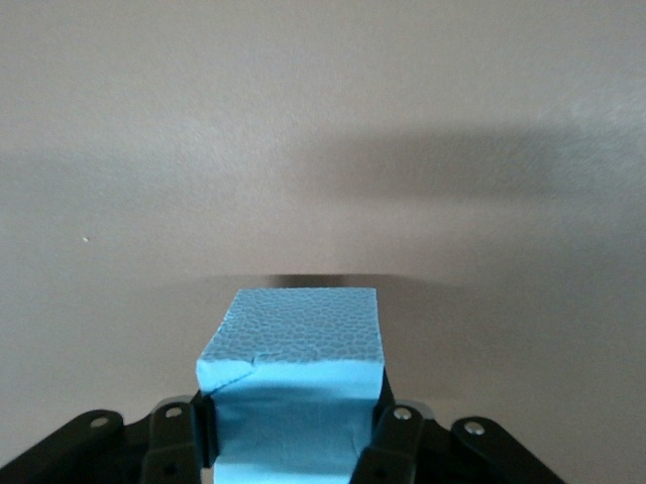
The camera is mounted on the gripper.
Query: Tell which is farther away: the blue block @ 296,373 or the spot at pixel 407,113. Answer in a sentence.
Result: My answer is the spot at pixel 407,113.
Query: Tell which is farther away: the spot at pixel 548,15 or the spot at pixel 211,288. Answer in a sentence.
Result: My answer is the spot at pixel 211,288.
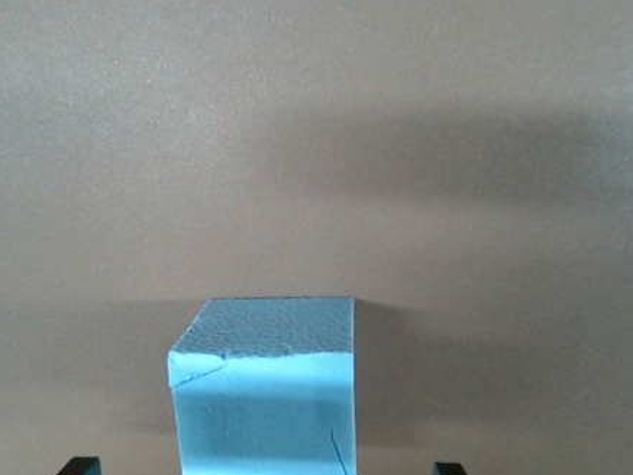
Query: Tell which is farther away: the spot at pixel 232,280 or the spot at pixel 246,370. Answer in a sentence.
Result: My answer is the spot at pixel 232,280.
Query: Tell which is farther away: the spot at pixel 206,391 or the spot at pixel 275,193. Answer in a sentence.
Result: My answer is the spot at pixel 275,193.
